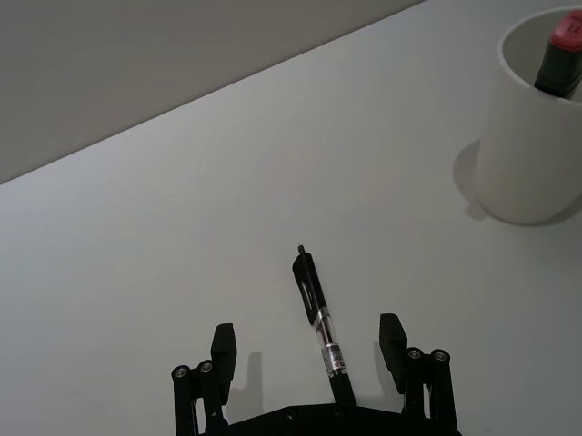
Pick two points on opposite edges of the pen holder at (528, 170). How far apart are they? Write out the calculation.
Actual span ≈ 13.1 cm
Opposite edges: (528, 18), (528, 223)
Span in pixels = 223 - 18 = 205 px
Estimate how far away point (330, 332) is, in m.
0.225
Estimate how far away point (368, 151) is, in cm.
30.8
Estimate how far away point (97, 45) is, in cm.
32.6
